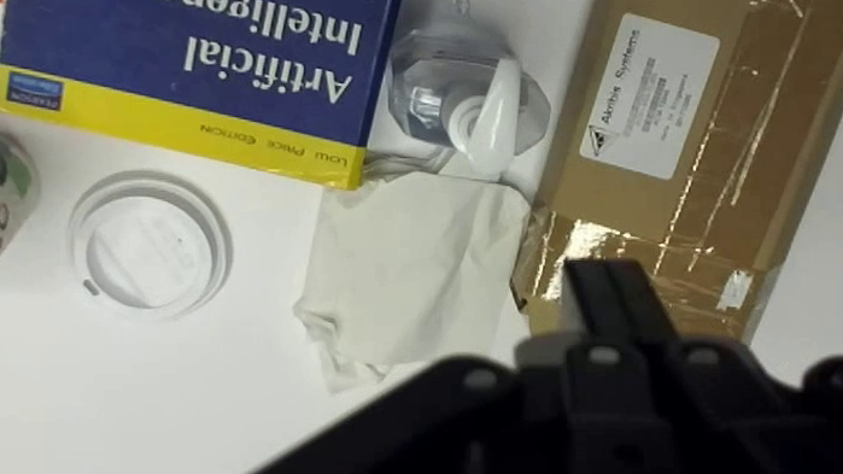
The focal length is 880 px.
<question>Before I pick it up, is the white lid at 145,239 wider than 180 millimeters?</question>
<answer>nope</answer>
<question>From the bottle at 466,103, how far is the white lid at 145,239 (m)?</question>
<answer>0.227</answer>
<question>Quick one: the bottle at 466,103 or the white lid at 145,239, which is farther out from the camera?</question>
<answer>white lid</answer>
